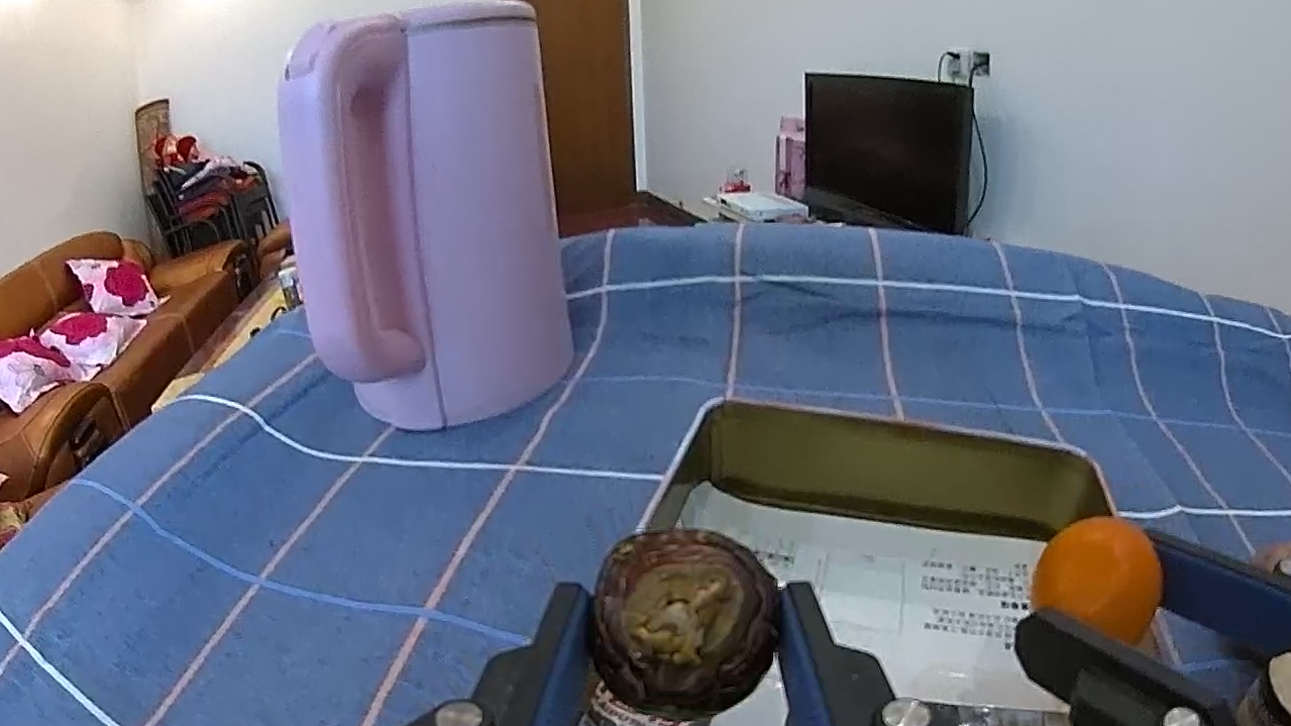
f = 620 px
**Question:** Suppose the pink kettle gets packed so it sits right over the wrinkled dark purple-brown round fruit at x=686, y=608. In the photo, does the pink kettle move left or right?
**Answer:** Right.

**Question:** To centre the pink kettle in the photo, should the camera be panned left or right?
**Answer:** Left.

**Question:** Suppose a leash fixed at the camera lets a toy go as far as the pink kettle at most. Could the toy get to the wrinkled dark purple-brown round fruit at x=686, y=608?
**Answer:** Yes.

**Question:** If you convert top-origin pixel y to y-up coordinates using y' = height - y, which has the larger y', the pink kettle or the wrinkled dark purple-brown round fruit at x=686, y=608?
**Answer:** The pink kettle.

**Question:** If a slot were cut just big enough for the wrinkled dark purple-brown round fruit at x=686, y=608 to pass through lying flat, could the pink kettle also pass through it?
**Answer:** No.

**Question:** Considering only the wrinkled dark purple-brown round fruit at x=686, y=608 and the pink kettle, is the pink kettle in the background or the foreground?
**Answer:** The background.

